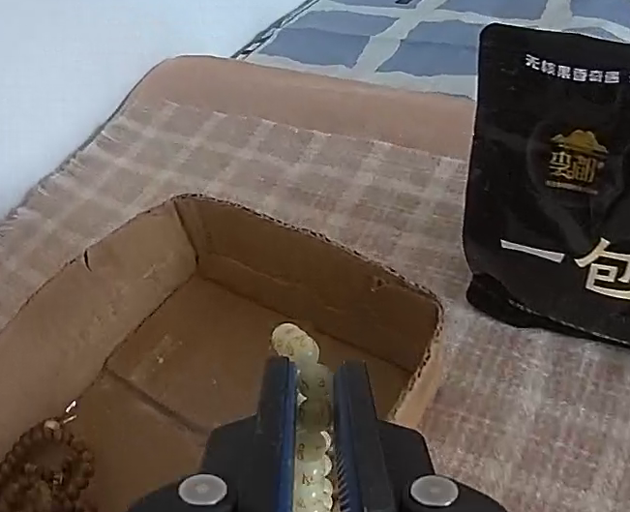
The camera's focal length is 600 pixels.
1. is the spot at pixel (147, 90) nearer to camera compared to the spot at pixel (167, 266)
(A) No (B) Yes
(A)
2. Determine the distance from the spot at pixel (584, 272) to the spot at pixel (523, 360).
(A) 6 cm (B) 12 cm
(A)
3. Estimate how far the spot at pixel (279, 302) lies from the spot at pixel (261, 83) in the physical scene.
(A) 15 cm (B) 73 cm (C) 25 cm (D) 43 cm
(C)
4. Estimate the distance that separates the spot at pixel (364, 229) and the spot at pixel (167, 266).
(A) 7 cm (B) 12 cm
(B)
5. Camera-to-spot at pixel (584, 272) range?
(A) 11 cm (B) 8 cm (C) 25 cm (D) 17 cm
(C)
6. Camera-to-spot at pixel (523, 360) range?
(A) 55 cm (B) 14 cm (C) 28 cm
(C)
